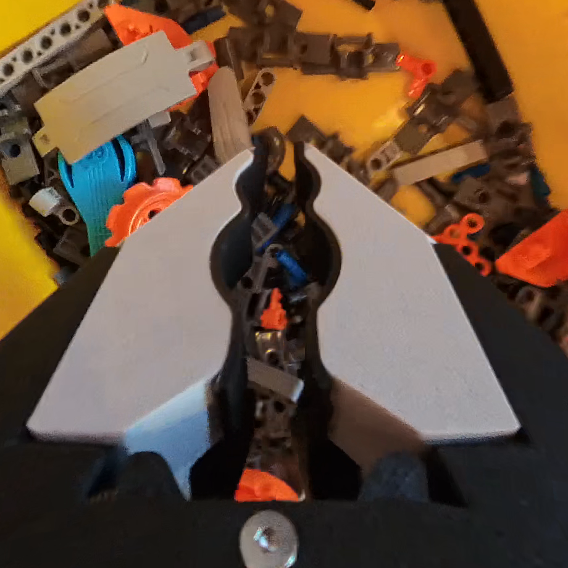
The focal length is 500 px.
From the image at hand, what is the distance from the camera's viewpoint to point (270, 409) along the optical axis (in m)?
0.196

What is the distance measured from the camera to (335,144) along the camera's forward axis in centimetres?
18.8

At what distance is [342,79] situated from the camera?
179 mm

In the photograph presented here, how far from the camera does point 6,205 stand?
0.583 ft

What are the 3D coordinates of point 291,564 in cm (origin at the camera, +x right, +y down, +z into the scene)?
(0.1, 2.7, 5.5)

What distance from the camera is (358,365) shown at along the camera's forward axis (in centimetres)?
7.6

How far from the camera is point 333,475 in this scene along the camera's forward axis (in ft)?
0.635

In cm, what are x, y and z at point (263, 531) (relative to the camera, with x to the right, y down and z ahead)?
(-0.2, 2.5, 5.8)

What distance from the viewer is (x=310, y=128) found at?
0.607 feet

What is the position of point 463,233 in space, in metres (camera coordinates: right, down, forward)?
(0.071, -0.022, 0.197)

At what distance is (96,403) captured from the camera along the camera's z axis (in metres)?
0.072

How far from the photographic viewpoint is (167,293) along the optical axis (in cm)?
8.7
